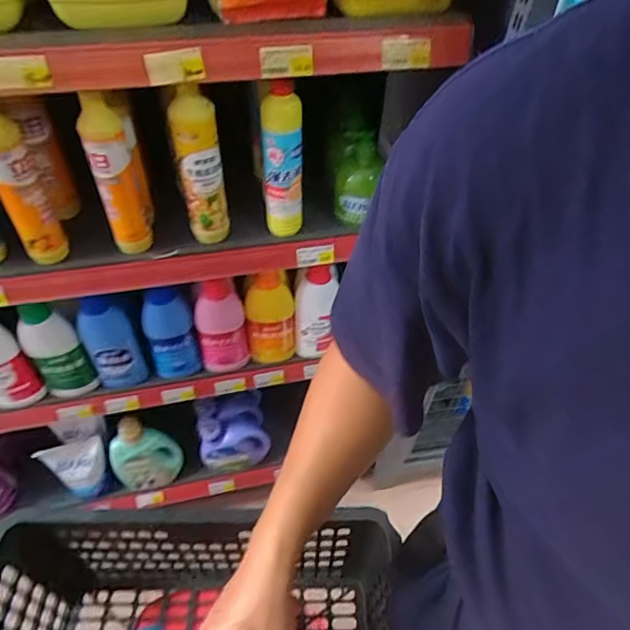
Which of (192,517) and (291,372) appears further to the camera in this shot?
(291,372)

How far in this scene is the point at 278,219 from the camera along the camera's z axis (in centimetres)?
78.4

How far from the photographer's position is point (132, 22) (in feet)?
1.850

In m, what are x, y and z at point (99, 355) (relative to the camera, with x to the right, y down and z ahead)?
(-0.402, 0.075, 0.920)

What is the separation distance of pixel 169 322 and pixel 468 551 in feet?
2.248

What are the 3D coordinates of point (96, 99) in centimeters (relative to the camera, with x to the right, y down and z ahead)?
(-27.3, -26.9, 61.6)

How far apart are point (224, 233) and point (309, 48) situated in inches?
12.41

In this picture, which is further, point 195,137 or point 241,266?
point 241,266

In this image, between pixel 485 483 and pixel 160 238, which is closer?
pixel 485 483

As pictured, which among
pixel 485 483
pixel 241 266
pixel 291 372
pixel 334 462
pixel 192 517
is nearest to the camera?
pixel 485 483

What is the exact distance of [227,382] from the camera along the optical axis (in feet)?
3.437

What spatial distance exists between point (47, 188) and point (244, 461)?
2.560 ft

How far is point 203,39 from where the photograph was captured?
1.843 ft

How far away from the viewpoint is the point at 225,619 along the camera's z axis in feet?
1.271

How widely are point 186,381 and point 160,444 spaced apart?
0.206 meters

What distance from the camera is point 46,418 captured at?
99.2 centimetres

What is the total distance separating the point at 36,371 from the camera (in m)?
0.912

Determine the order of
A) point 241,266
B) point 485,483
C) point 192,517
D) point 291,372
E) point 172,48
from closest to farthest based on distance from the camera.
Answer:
point 485,483, point 172,48, point 192,517, point 241,266, point 291,372

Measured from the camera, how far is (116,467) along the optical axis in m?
1.142

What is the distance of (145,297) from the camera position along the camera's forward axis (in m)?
0.871

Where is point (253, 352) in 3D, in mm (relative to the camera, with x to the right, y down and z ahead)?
(-128, 77, 1023)

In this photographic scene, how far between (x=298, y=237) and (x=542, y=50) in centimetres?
61.1

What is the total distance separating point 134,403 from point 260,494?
503 millimetres
